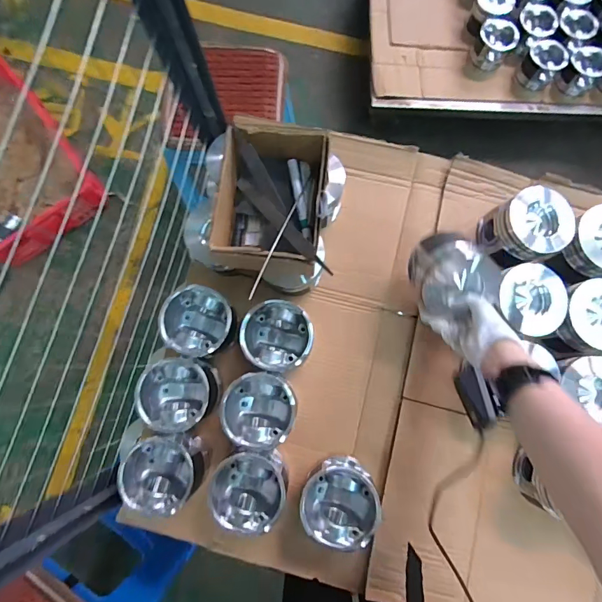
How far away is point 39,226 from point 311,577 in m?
1.31

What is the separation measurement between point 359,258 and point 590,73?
1.10 metres

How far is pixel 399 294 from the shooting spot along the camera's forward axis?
0.70 metres

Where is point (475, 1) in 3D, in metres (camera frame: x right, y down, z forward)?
(0.576, -0.990, 1.280)

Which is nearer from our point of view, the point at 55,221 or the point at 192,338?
the point at 192,338

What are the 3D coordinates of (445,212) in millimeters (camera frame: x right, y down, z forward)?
(269, -165, 719)

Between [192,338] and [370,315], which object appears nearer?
[192,338]

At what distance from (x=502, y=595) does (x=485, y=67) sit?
1429mm

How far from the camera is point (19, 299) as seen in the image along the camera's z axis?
1.36 meters

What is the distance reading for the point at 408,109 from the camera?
1276mm

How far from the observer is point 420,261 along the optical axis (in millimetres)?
621

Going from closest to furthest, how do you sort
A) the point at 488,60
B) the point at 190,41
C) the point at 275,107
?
the point at 190,41 < the point at 275,107 < the point at 488,60

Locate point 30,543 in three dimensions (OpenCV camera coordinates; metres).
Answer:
(-0.317, 0.285, 0.454)

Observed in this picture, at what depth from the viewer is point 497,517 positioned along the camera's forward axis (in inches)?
24.97

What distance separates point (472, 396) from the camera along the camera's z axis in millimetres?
464

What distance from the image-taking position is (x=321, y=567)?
631mm

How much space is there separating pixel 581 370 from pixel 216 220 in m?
0.61

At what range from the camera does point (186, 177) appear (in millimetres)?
1109

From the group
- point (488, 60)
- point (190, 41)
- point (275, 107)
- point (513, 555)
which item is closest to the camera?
point (190, 41)

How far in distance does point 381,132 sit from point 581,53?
64.2 centimetres

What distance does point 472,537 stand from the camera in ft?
2.08

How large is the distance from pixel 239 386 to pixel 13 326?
1.16 meters

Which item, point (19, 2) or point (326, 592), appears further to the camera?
point (19, 2)
